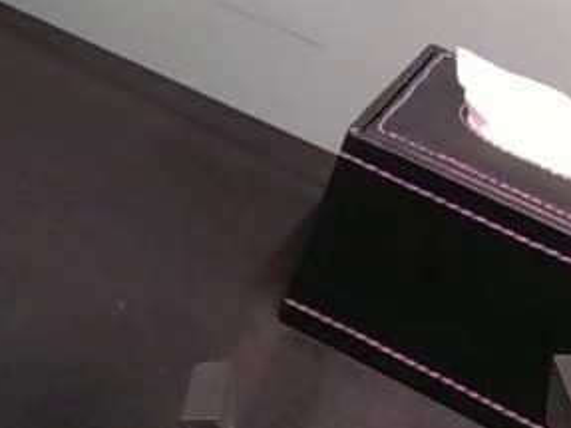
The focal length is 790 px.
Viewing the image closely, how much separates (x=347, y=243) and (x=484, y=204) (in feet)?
0.190

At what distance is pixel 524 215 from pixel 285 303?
109 mm

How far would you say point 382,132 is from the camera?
28.6cm

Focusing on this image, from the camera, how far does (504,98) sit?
0.311 meters

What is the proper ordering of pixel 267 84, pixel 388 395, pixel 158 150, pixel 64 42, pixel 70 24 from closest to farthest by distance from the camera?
pixel 388 395 → pixel 158 150 → pixel 64 42 → pixel 267 84 → pixel 70 24

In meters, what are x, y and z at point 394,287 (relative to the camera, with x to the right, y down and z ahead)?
(0.043, 0.028, 0.304)

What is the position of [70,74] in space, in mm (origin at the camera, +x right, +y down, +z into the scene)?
(-121, -79, 447)

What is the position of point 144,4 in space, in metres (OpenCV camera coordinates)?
(-0.137, -0.205, 0.761)

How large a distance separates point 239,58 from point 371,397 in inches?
19.32

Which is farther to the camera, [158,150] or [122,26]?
[122,26]

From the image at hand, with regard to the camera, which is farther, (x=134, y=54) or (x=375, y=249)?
(x=134, y=54)

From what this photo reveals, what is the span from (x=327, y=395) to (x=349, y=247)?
5.7 cm

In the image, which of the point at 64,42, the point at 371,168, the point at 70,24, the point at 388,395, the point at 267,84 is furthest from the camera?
the point at 70,24

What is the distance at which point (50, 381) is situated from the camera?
279mm

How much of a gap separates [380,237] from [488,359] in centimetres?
6.3

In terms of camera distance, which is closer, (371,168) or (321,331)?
(371,168)

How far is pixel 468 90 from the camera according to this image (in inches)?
12.32

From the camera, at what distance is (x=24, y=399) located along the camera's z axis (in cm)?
27.1

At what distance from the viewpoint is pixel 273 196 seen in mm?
406

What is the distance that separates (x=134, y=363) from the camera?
0.295 m

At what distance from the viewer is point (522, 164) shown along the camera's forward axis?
29.6 cm

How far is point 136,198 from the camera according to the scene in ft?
1.229

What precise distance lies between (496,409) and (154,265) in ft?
0.497
